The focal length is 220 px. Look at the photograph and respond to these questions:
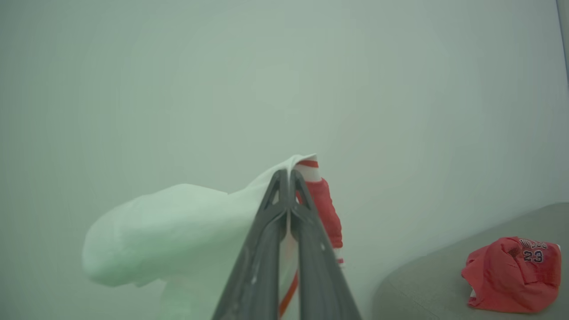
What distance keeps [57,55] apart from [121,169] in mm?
257

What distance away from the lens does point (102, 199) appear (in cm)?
45.1

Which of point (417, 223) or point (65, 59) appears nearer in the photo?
point (65, 59)

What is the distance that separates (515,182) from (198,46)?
1.267m

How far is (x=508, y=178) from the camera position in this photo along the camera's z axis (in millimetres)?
852

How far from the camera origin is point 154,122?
1.530ft

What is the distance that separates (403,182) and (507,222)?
21.10 inches

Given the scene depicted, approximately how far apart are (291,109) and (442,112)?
21.02 inches

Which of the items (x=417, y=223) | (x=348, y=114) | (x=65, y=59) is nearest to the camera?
(x=65, y=59)

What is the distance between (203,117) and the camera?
49.8 cm

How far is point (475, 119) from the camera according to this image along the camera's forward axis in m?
0.761

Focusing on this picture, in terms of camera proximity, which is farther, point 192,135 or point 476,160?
point 476,160

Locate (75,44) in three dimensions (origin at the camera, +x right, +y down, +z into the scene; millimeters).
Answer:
(-432, -259, 401)

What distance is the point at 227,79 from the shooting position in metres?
0.506

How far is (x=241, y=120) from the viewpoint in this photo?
52.8 centimetres

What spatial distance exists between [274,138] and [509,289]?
57.9 cm

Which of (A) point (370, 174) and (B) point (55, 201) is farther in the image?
(A) point (370, 174)

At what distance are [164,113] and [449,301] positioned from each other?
78.1cm

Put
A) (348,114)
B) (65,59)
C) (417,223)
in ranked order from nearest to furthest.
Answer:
(65,59), (348,114), (417,223)

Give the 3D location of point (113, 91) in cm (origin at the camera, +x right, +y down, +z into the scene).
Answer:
(-36.8, -16.9, 43.2)

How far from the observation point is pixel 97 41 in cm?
41.3

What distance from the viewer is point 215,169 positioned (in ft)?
1.715

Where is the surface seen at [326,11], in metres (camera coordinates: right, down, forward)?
(0.102, -0.430, 0.563)
